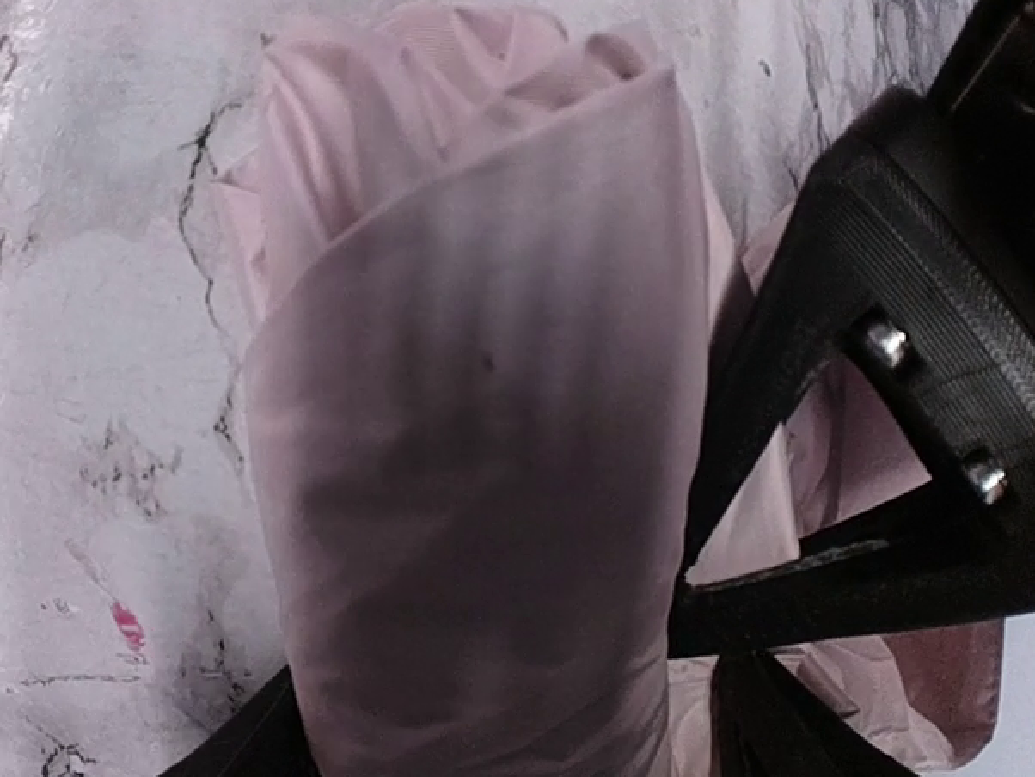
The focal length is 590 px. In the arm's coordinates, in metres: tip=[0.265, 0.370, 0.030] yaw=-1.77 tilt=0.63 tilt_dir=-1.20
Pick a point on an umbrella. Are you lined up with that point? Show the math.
Umbrella: at (485, 403)
Going straight down, the gripper lands at: (528, 680)
Gap right in the image ≈ -0.012 m
Gap up in the image ≈ 0.052 m
Image right, in the arm's axes = (cos(yaw), sin(yaw)) = (cos(-1.77), sin(-1.77)) = (-0.198, -0.980)
Image up, in the arm's axes = (-sin(yaw), cos(yaw)) = (0.980, -0.198)
Move = gap right * image right + gap up * image up = -0.012 * (-0.198, -0.980) + 0.052 * (0.980, -0.198) = (0.053, 0.001) m
New position = tip + move = (0.265, 0.370) + (0.053, 0.001) = (0.318, 0.371) m
Distance to move = sqrt(0.053^2 + 0.001^2) = 0.053 m
Lined up (within 0.02 m)? 0.053 >= 0.02, so no
